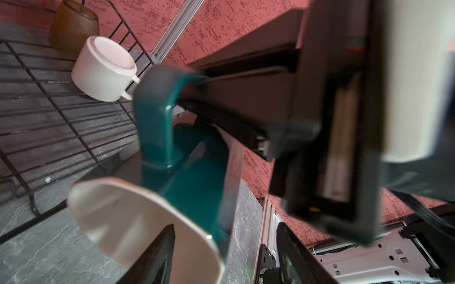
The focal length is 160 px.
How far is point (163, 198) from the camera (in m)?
0.059
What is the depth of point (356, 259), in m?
0.290
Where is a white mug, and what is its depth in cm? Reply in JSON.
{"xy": [103, 73], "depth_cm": 28.3}
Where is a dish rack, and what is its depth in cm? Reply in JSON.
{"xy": [62, 131], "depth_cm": 26.6}
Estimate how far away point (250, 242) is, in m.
0.484
